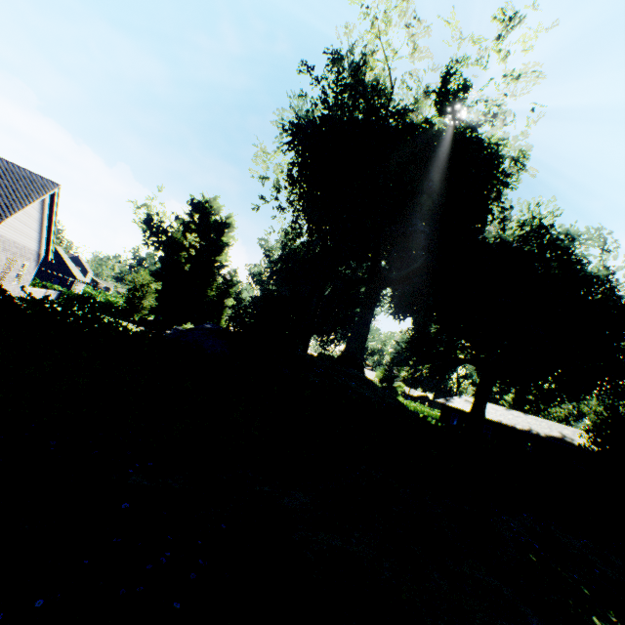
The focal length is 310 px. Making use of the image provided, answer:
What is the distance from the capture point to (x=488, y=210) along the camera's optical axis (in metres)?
24.5

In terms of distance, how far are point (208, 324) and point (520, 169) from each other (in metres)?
26.3

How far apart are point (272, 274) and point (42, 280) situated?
41034mm

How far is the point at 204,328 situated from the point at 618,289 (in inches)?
1505

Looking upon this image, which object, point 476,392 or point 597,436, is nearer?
point 597,436

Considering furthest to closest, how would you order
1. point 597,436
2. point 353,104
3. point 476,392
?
point 476,392 > point 597,436 > point 353,104

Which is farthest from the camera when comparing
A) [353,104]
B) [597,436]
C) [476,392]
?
[476,392]

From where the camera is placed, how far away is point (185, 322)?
51.4 metres

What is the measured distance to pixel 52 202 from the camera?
20500mm

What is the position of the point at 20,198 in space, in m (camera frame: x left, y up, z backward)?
(15.85, 6.17, -16.94)

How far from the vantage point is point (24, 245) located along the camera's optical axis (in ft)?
64.7

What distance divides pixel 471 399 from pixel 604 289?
1008 inches

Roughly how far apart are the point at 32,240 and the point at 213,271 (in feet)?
108

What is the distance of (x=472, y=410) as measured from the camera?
37094 millimetres

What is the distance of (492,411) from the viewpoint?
43.3 meters

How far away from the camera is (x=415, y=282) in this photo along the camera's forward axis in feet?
107

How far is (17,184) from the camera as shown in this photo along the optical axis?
1762 cm

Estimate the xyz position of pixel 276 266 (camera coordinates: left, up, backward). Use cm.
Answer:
(735, 956, -6444)

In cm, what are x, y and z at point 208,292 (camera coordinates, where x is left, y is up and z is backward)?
(1792, 345, -5384)

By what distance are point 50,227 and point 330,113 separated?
26.1 m

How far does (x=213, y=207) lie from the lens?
53.1 meters

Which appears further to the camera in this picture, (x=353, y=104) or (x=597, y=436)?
(x=597, y=436)

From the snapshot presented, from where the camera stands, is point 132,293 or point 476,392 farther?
point 476,392
